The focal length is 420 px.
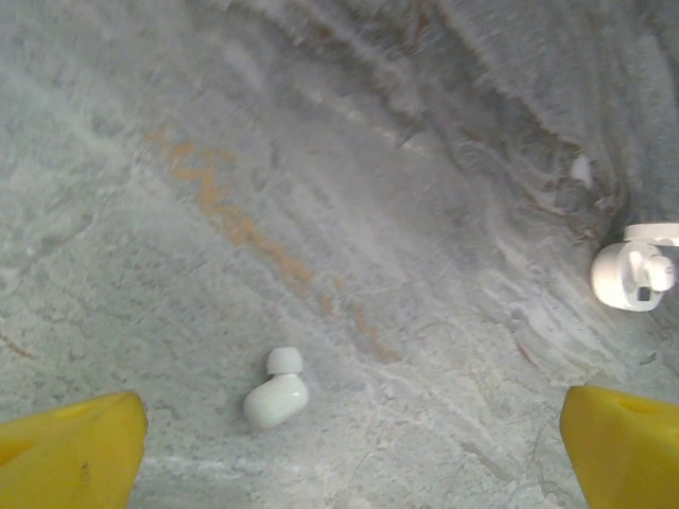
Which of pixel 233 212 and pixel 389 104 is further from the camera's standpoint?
pixel 389 104

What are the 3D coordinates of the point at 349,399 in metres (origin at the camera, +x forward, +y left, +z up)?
(0.162, -0.002, -0.056)

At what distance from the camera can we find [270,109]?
5.68 inches

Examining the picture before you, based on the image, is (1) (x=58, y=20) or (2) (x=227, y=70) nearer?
(1) (x=58, y=20)

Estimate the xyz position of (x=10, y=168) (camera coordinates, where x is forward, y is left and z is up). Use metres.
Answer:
(0.108, 0.088, 0.023)

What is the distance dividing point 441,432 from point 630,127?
9.15 inches

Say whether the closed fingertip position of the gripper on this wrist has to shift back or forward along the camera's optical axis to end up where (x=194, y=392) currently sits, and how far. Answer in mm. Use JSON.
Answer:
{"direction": "forward", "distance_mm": 40}

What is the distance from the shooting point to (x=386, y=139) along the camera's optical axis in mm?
170

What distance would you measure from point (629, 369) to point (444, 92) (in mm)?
225

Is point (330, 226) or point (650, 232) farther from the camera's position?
point (650, 232)

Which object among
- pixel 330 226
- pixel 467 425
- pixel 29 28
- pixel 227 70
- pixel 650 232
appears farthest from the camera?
pixel 650 232

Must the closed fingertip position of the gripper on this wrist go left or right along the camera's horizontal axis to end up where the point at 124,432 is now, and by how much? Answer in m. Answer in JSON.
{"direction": "left", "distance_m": 0.047}

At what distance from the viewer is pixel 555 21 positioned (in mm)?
227

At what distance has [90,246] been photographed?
0.386 feet

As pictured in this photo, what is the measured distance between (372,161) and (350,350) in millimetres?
75

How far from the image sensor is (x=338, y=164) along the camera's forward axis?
0.520 feet

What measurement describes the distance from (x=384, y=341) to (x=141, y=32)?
5.37 inches

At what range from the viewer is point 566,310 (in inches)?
9.28

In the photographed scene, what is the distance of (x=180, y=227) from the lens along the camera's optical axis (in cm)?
13.0

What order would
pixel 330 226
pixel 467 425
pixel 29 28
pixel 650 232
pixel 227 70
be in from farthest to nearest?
pixel 650 232
pixel 467 425
pixel 330 226
pixel 227 70
pixel 29 28

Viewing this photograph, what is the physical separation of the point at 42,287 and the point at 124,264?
0.021 meters

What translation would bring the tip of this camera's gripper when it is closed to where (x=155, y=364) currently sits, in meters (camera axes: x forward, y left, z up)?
(0.034, 0.059, 0.002)

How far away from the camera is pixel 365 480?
16.7 cm

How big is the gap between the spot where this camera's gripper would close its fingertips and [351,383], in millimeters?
72

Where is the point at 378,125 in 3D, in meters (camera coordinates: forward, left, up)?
(0.167, -0.013, 0.052)

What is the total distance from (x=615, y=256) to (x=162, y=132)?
0.240 metres

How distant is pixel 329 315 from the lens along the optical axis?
15.7cm
